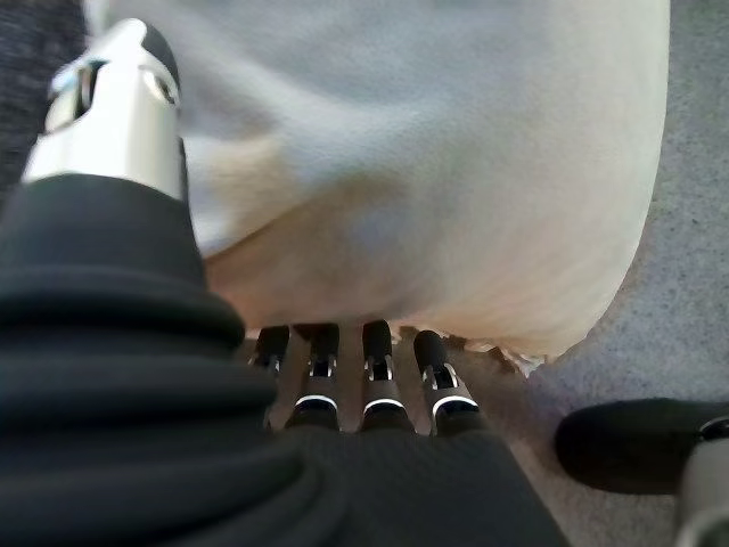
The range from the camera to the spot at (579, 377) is 29.6 centimeters.
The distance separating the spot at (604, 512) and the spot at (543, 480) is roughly 4.3 centimeters.
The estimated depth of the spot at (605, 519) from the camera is 27.4 centimeters.
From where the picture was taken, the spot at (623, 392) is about 28.5 centimeters away.
